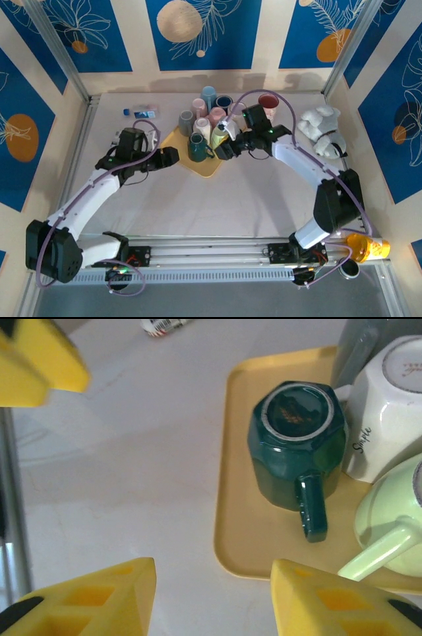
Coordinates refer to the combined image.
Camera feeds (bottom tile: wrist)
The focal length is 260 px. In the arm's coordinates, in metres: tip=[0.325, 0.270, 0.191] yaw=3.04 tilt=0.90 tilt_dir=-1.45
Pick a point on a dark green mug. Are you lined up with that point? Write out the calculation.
Dark green mug: at (297, 441)
Going straight down, the gripper lands at: (259, 581)
Error right in the image ~ 0.041 m
Error up in the image ~ 0.083 m
Image right, in the arm's axes = (cos(yaw), sin(yaw)) = (cos(3.04), sin(3.04)) = (-0.995, 0.101)
Image up, in the arm's axes = (-sin(yaw), cos(yaw)) = (-0.101, -0.995)
Move = error right * image right + error up * image up = 0.041 * (-0.995, 0.101) + 0.083 * (-0.101, -0.995) = (-0.049, -0.078) m
Goal = tip + move = (0.325, 0.270) + (-0.049, -0.078) = (0.276, 0.192) m
Distance to move = sqrt((-0.049)**2 + (-0.078)**2) = 0.092 m
Lined up (within 0.02 m)? 0.092 >= 0.02, so no
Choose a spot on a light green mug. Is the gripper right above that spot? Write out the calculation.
Light green mug: at (389, 524)
Going straight down, the gripper lands at: (259, 581)
Error right in the image ~ 0.092 m
Error up in the image ~ 0.033 m
Image right, in the arm's axes = (cos(yaw), sin(yaw)) = (cos(3.04), sin(3.04)) = (-0.995, 0.101)
Image up, in the arm's axes = (-sin(yaw), cos(yaw)) = (-0.101, -0.995)
Move = error right * image right + error up * image up = 0.092 * (-0.995, 0.101) + 0.033 * (-0.101, -0.995) = (-0.095, -0.024) m
Goal = tip + move = (0.325, 0.270) + (-0.095, -0.024) = (0.230, 0.246) m
Distance to move = sqrt((-0.095)**2 + (-0.024)**2) = 0.098 m
Lined up (within 0.02 m)? 0.098 >= 0.02, so no
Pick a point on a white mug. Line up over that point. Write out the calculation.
White mug: at (389, 405)
Going straight down, the gripper lands at: (259, 581)
Error right in the image ~ 0.102 m
Error up in the image ~ 0.105 m
Image right, in the arm's axes = (cos(yaw), sin(yaw)) = (cos(3.04), sin(3.04)) = (-0.995, 0.101)
Image up, in the arm's axes = (-sin(yaw), cos(yaw)) = (-0.101, -0.995)
Move = error right * image right + error up * image up = 0.102 * (-0.995, 0.101) + 0.105 * (-0.101, -0.995) = (-0.112, -0.094) m
Goal = tip + move = (0.325, 0.270) + (-0.112, -0.094) = (0.213, 0.176) m
Distance to move = sqrt((-0.112)**2 + (-0.094)**2) = 0.146 m
Already lined up (within 0.02 m)? 0.146 >= 0.02, so no
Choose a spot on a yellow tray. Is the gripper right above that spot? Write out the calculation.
Yellow tray: at (244, 537)
Going straight down, the gripper lands at: (259, 581)
Error right in the image ~ -0.013 m
Error up in the image ~ 0.043 m
Image right, in the arm's axes = (cos(yaw), sin(yaw)) = (cos(3.04), sin(3.04)) = (-0.995, 0.101)
Image up, in the arm's axes = (-sin(yaw), cos(yaw)) = (-0.101, -0.995)
Move = error right * image right + error up * image up = -0.013 * (-0.995, 0.101) + 0.043 * (-0.101, -0.995) = (0.009, -0.044) m
Goal = tip + move = (0.325, 0.270) + (0.009, -0.044) = (0.334, 0.226) m
Distance to move = sqrt(0.009**2 + (-0.044)**2) = 0.045 m
Lined up (within 0.02 m)? 0.045 >= 0.02, so no
